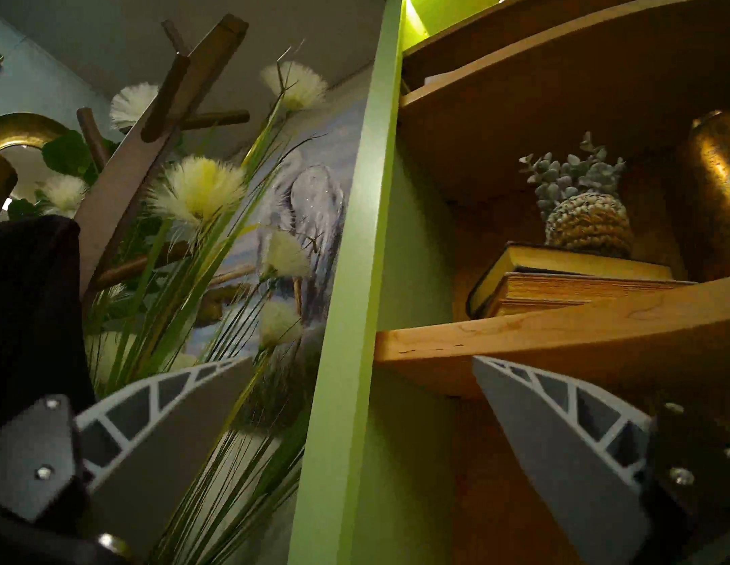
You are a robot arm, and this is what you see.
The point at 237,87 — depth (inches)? I'd say 58.0 in.
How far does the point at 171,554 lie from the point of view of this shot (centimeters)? I'd estimate 48.7 cm.
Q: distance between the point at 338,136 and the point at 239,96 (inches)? 33.1 in or so.
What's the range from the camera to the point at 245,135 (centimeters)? About 172.8 cm.
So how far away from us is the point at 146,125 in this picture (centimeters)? Depth: 45.0 cm.
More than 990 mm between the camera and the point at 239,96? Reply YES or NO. YES
